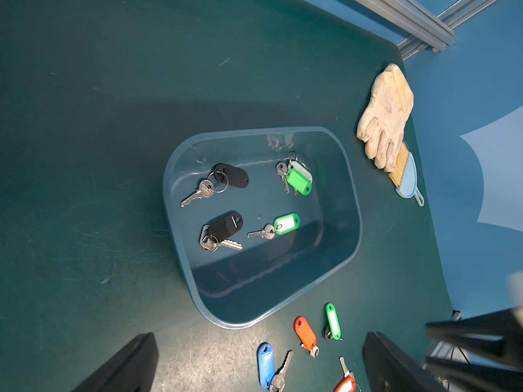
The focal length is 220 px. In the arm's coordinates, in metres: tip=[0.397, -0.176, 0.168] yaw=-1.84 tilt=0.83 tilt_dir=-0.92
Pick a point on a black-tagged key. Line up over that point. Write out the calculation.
Black-tagged key: pixel (236, 174)
Where the gripper would land: (196, 292)
Offset right in the image ≈ 0.063 m
Offset up in the image ≈ 0.112 m
Image right, in the arm's axes = (cos(yaw), sin(yaw)) = (cos(-1.84), sin(-1.84)) = (-0.266, -0.964)
Image up, in the arm's axes = (-sin(yaw), cos(yaw)) = (0.964, -0.266)
Move = offset right × image right + offset up × image up = 0.063 × (-0.266, -0.964) + 0.112 × (0.964, -0.266) = (0.091, -0.091) m
Goal = tip + move = (0.397, -0.176) + (0.091, -0.091) = (0.488, -0.267) m
Distance to move = √(0.091² + (-0.091)²) = 0.129 m
Lined up already (within 0.02 m)? 0.129 ≥ 0.02, so no
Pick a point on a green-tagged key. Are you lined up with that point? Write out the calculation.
Green-tagged key: pixel (287, 223)
Where the gripper would land: (196, 292)
Offset right in the image ≈ 0.141 m
Offset up in the image ≈ 0.059 m
Image right, in the arm's axes = (cos(yaw), sin(yaw)) = (cos(-1.84), sin(-1.84)) = (-0.266, -0.964)
Image up, in the arm's axes = (-sin(yaw), cos(yaw)) = (0.964, -0.266)
Move = offset right × image right + offset up × image up = 0.141 × (-0.266, -0.964) + 0.059 × (0.964, -0.266) = (0.019, -0.152) m
Goal = tip + move = (0.397, -0.176) + (0.019, -0.152) = (0.416, -0.328) m
Distance to move = √(0.019² + (-0.152)²) = 0.153 m
Lined up (within 0.02 m)? 0.153 ≥ 0.02, so no
